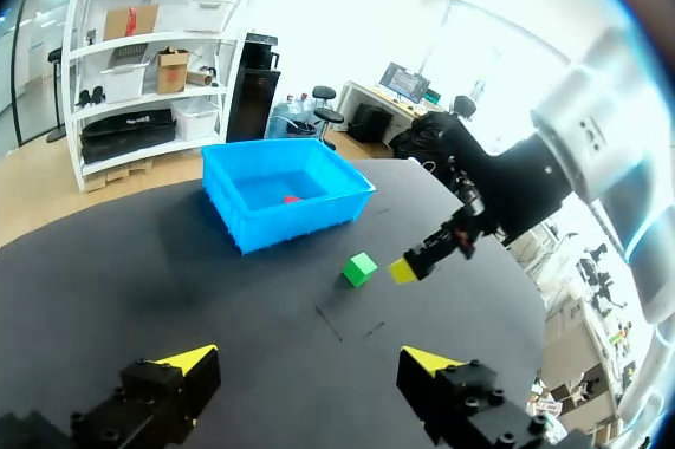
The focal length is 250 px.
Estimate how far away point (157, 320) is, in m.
0.221
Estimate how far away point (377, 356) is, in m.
0.269
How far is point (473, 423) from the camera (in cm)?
4.6
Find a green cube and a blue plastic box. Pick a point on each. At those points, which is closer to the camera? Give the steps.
Green cube: at (358, 268), depth ≈ 31.3 cm
Blue plastic box: at (251, 177), depth ≈ 40.7 cm
Comparison: 31.3 < 40.7
Answer: green cube
